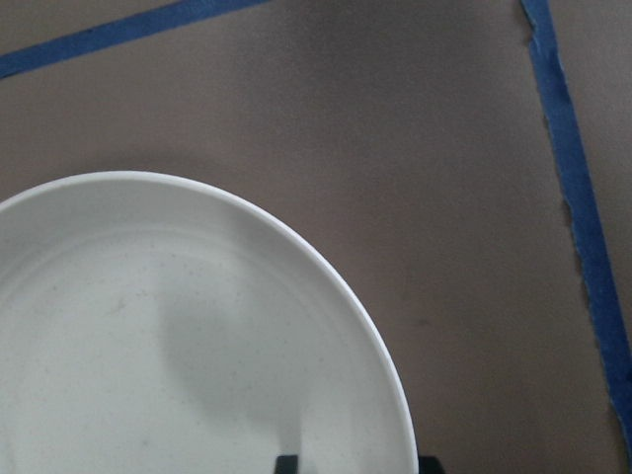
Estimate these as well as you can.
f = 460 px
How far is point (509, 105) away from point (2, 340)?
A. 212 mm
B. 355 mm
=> A
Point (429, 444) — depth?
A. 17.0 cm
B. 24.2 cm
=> A
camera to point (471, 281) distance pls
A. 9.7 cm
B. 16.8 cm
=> B
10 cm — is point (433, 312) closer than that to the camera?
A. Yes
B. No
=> B
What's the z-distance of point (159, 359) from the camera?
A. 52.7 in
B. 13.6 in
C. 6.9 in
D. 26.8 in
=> C
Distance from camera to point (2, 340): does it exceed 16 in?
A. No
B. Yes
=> A
